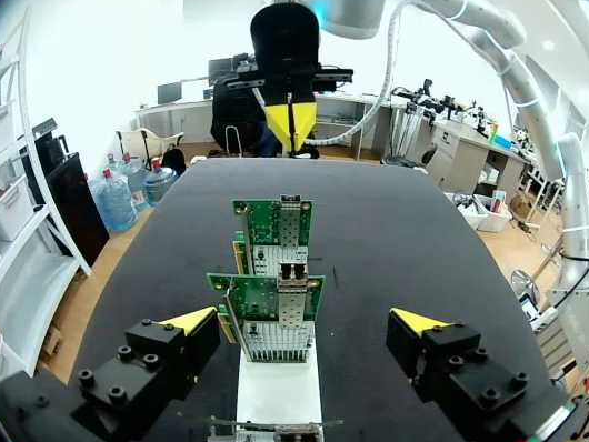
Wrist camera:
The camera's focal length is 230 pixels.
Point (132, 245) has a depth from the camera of 13.3 inches.
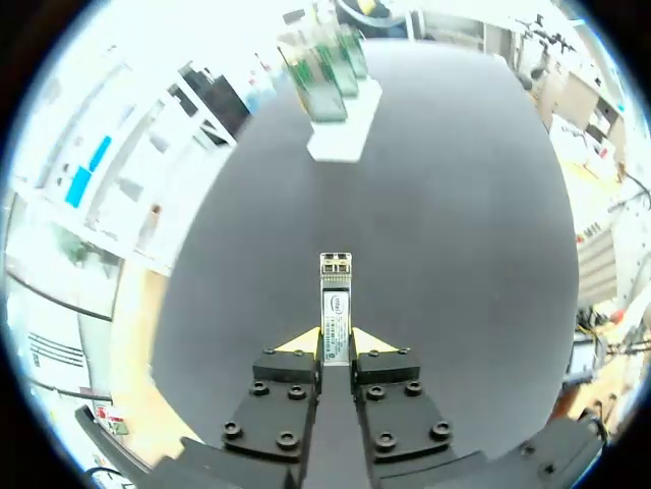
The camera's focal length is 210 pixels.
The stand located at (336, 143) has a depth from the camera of 12.4 inches.
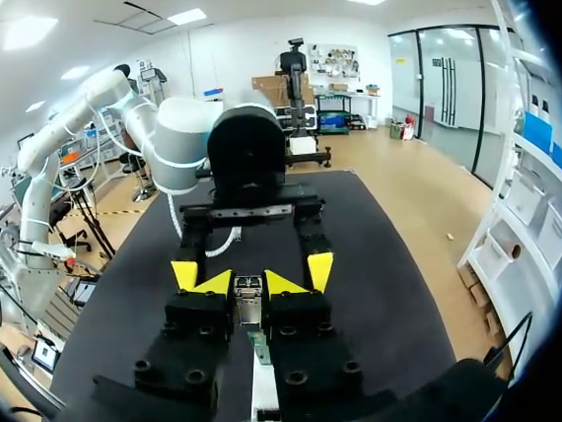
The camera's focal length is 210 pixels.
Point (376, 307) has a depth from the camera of 11.2 inches.
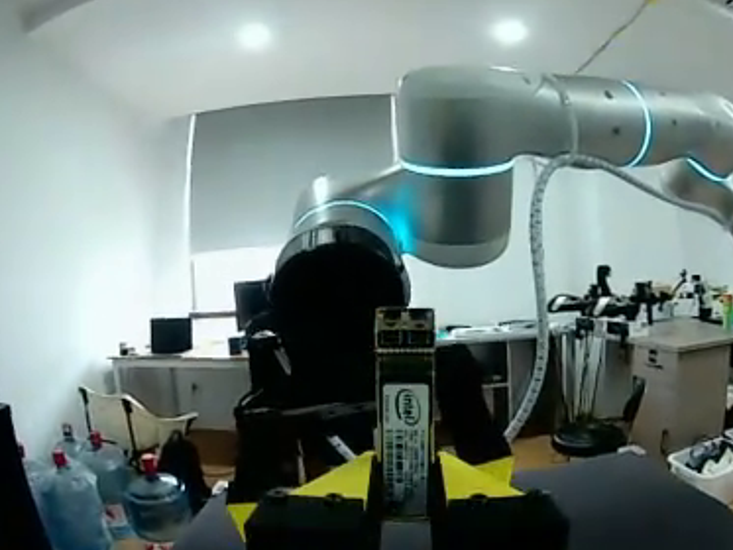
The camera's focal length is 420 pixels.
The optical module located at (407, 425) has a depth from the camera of 4.2 inches.
